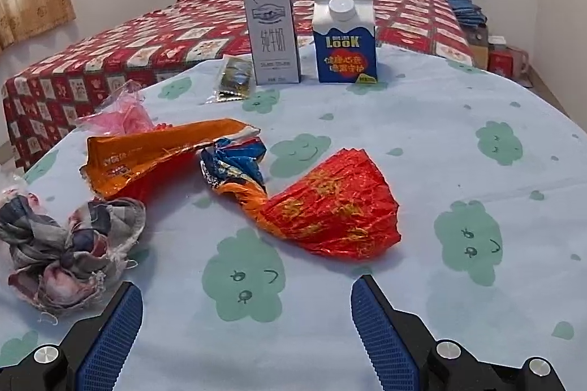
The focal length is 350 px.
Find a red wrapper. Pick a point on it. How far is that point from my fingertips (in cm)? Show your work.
Where the fingertips would meet: at (245, 290), depth: about 12.9 cm
Red wrapper: at (340, 209), depth: about 17.3 cm
Ahead = object depth - fingertip depth = 17.3 - 12.9 = 4.4 cm
Right of the fingertips: about 4.8 cm
Down from the fingertips: about -2.9 cm
Distance = sqrt(ahead^2 + right^2 + down^2) = sqrt(4.4^2 + 4.8^2 + (-2.9)^2) = 7.1 cm
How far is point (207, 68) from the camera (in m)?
0.48
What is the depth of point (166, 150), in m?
0.26
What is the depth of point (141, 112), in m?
0.34
